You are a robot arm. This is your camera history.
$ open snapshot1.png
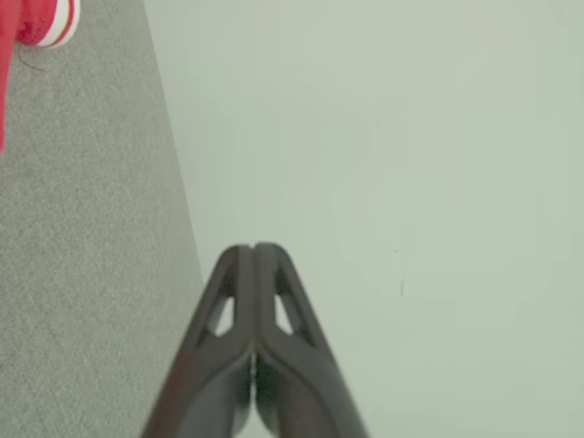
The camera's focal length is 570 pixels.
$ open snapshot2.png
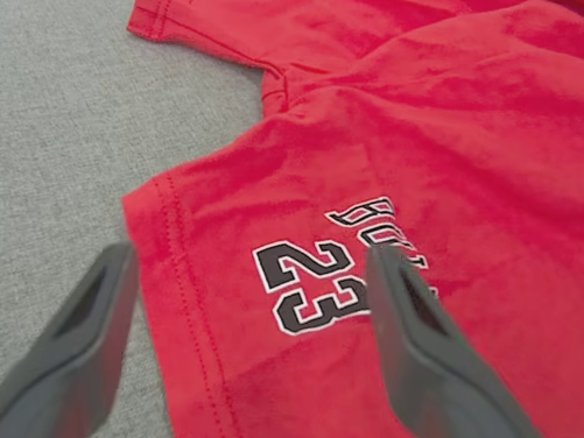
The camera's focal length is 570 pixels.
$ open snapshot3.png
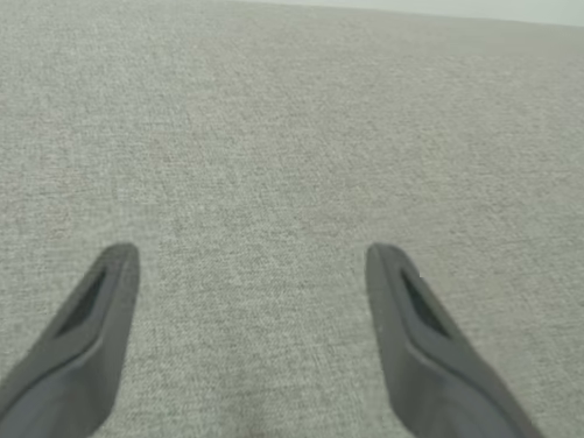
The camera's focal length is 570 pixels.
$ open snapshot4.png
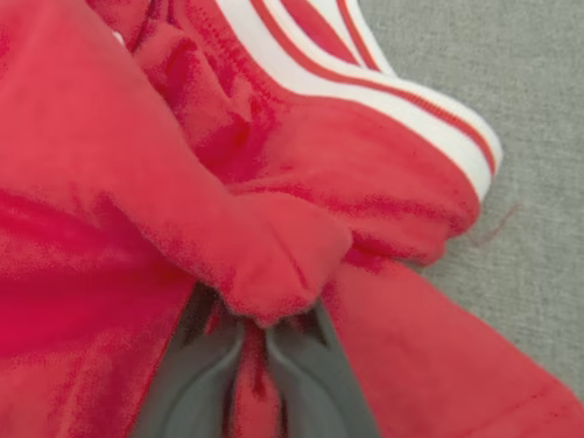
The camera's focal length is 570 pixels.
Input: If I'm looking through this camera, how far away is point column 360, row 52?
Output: ~18.5 centimeters.
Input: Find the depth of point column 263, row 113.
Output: ~16.0 centimeters.
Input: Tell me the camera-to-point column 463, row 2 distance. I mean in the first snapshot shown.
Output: ~49.3 centimeters.
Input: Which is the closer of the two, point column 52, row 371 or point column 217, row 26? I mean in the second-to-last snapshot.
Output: Point column 52, row 371.
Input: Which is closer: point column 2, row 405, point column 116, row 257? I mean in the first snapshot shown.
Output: Point column 2, row 405.
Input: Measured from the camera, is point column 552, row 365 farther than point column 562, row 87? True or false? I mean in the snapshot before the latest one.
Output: False.
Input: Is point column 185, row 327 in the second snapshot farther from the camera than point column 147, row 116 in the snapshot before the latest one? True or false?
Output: False.
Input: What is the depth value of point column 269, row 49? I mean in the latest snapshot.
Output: ~17.1 centimeters.
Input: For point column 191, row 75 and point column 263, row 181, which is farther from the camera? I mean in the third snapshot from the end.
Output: Point column 191, row 75.
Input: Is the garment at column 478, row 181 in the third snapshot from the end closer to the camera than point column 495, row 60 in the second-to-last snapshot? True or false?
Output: True.
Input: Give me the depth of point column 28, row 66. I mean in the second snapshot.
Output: ~23.9 centimeters.
